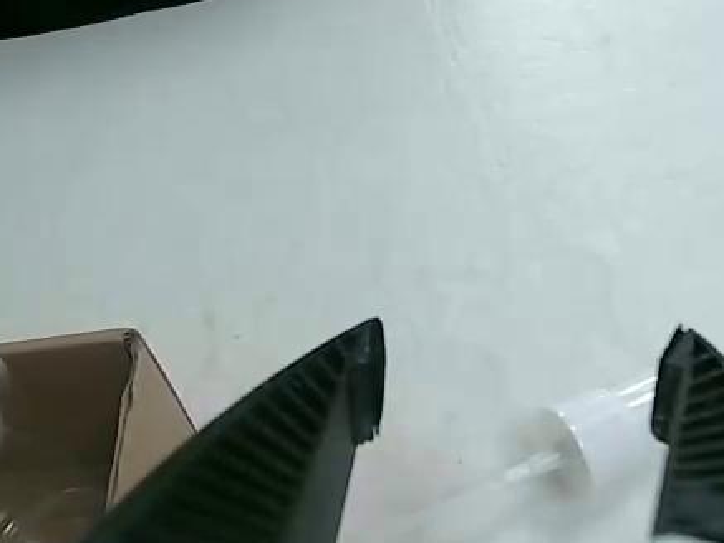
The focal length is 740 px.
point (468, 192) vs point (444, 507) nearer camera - Point (444, 507)
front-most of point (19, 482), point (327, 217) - Point (19, 482)
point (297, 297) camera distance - 269 mm
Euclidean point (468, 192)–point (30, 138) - 202 mm
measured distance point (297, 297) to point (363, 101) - 117 mm
